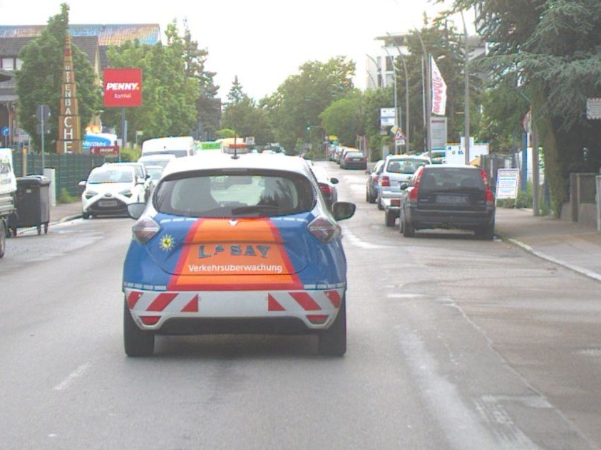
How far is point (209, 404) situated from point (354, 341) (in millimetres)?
3042

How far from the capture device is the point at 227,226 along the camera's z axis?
57.9 feet

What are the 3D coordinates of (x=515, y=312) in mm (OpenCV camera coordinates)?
(2030, 818, 23094)

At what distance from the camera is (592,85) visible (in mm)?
46852

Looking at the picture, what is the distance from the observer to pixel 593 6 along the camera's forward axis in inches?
1864

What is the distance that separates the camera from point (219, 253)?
57.9ft

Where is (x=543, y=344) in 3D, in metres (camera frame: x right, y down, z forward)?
(1.91, 0.93, 19.21)

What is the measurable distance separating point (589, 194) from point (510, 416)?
42.2m

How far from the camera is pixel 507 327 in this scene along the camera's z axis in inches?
818

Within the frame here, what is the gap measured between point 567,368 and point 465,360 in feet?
2.75

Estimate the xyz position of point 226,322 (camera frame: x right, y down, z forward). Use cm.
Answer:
(-54, 70, 1762)

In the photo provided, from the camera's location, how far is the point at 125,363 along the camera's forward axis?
58.1 feet

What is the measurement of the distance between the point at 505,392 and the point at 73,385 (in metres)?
2.82

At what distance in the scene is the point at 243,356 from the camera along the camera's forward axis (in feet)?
59.0

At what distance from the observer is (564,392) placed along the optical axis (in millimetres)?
15435

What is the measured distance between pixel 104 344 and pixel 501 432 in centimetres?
654

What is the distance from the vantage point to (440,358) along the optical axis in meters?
18.6
